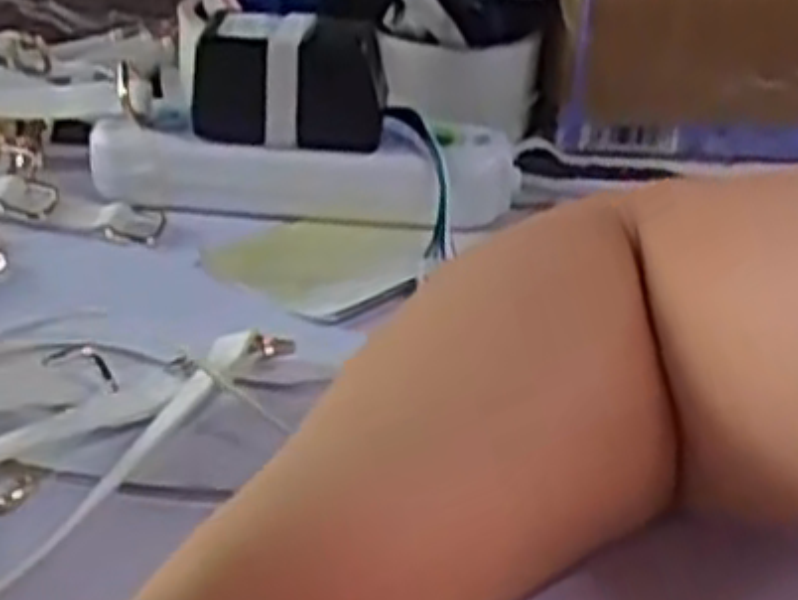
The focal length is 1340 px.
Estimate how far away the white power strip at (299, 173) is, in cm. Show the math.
Edge pixels: (89, 163), (520, 179)
Physical size ≈ 18.0 cm
Size in the image = sqrt((520 - 89)^2 + (179 - 163)^2) = 431 px
Depth = focal length * physical size / size in the image = 1340 * 18.0 / 431 = 56.0 cm
